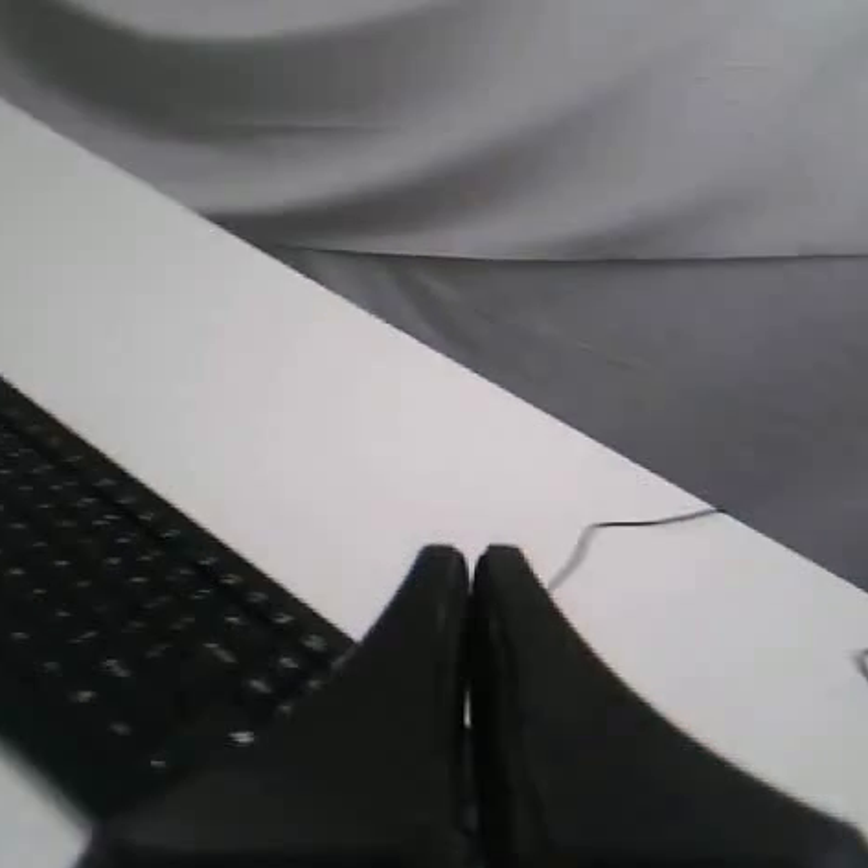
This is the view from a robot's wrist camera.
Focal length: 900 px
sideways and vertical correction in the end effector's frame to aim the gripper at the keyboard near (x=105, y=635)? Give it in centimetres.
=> left: 16.5 cm; down: 17.9 cm
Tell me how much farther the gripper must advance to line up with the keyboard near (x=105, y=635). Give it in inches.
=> 10.5 in
